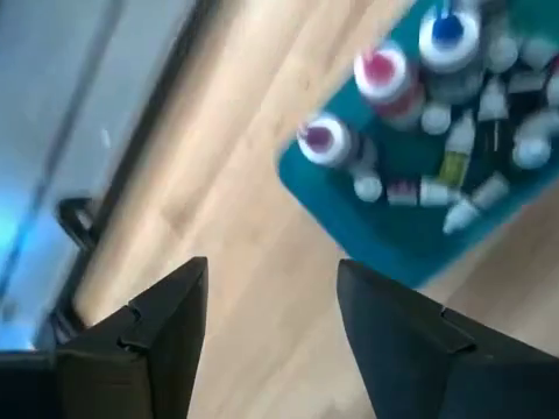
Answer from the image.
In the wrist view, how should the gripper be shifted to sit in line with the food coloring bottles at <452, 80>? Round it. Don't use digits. Right by ten centimetres, then up by five centimetres.
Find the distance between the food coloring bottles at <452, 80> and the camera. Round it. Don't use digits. Twenty-one centimetres.
